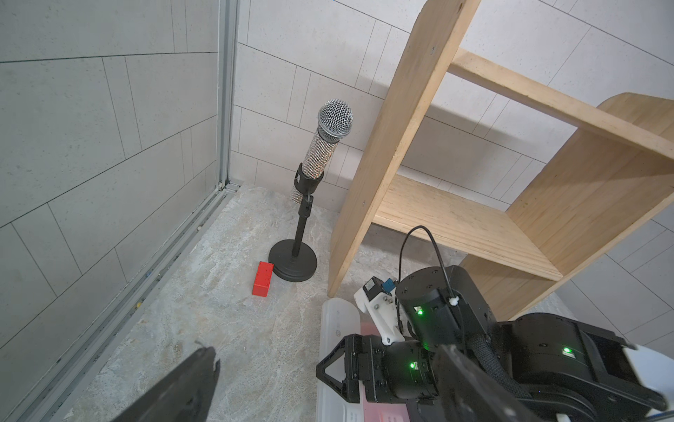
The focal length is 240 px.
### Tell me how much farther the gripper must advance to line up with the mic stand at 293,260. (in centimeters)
About 35.9 centimetres

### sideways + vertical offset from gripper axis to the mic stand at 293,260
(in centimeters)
Left 7.4 centimetres; down 21.2 centimetres

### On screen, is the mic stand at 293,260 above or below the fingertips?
Above

